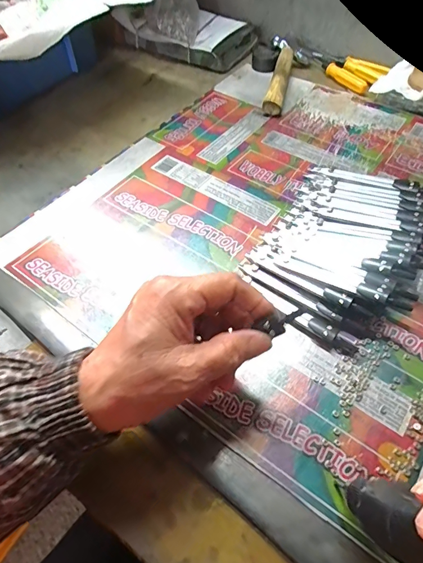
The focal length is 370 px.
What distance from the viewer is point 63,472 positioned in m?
0.20

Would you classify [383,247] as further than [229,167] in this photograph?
No

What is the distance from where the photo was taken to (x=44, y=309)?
0.32 meters

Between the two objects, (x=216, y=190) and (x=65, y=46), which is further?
(x=65, y=46)

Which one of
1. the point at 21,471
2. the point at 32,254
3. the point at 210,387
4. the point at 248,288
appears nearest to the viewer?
the point at 21,471

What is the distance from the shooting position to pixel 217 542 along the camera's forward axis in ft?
0.72

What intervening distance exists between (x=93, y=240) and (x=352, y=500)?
29.7 cm

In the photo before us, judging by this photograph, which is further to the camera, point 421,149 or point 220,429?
point 421,149

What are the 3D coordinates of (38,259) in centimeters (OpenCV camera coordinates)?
(-16.1, -2.1, 34.6)

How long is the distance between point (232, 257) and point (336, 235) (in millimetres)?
95

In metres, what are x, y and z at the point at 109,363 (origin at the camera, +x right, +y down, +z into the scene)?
(-0.052, 0.042, 0.189)

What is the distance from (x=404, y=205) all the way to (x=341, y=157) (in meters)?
0.12

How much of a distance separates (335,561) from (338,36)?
2.030ft

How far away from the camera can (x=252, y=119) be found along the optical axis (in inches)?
18.78

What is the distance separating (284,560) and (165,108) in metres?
0.49

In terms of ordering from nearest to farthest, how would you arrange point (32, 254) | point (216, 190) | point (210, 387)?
1. point (210, 387)
2. point (32, 254)
3. point (216, 190)

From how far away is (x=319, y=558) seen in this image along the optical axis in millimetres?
211

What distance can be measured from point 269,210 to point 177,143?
0.15m

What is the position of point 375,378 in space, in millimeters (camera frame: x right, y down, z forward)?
(122, 72, 277)

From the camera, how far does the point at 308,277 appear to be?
12.22 inches

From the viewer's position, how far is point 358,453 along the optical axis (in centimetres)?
24.6

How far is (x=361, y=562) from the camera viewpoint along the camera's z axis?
20.9cm

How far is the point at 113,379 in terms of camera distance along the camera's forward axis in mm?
185
